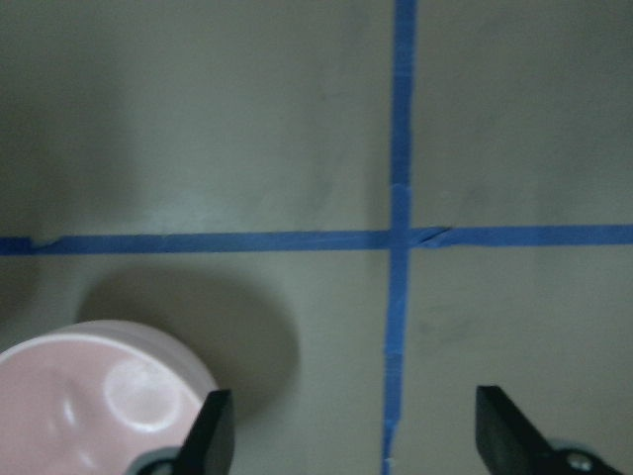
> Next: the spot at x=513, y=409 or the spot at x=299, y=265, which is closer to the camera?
The spot at x=513, y=409
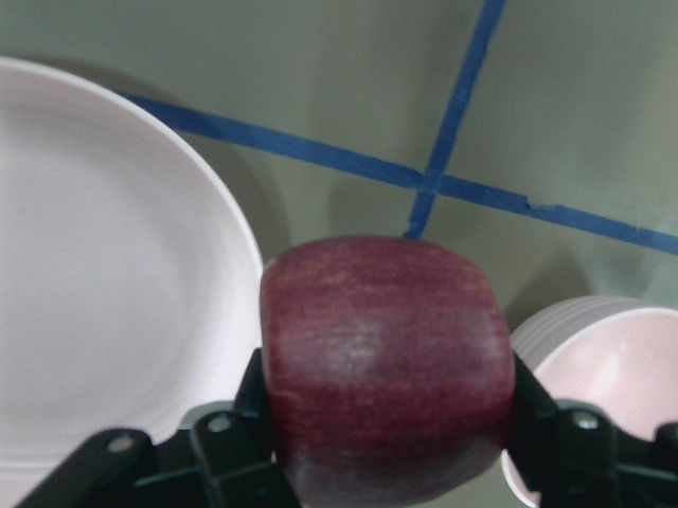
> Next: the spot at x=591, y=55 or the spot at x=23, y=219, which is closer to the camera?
The spot at x=23, y=219
